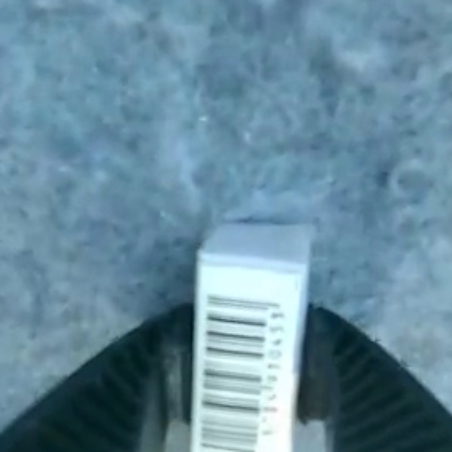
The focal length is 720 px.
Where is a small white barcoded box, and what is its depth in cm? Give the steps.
Location: (250, 268)
Endpoints: (193, 395), (295, 400)
Span in the image = sqrt((295 - 193)**2 + (400 - 395)**2) = 102 px
Actual span ~ 1.5 cm
Depth = focal length * actual span / span in the image = 720 * 1.5 / 102 = 10.6 cm
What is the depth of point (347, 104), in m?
0.108
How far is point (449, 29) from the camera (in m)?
0.105
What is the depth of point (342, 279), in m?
0.118
